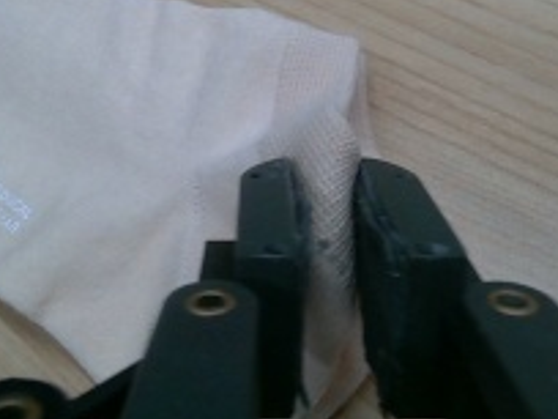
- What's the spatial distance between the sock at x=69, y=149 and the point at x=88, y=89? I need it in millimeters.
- 16 mm
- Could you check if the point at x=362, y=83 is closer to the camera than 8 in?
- yes
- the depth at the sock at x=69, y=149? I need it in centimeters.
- 13.6 cm
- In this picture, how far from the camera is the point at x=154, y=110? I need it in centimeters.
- 12.9 cm
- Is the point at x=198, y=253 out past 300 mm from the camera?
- no
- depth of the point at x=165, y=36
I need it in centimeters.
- 13.9 cm
